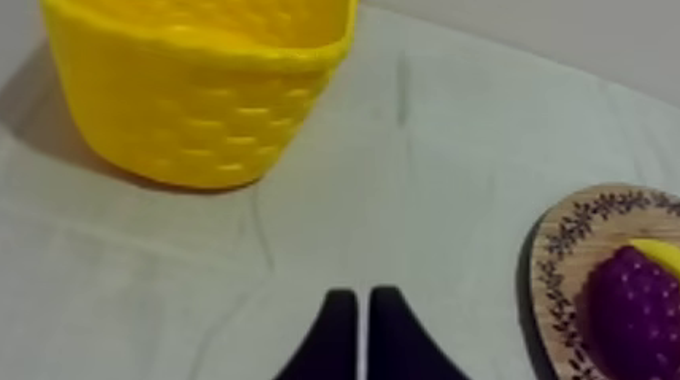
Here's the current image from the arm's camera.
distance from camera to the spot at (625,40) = 66.5 cm
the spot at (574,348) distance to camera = 35.6 cm
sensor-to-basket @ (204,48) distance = 30.6 cm
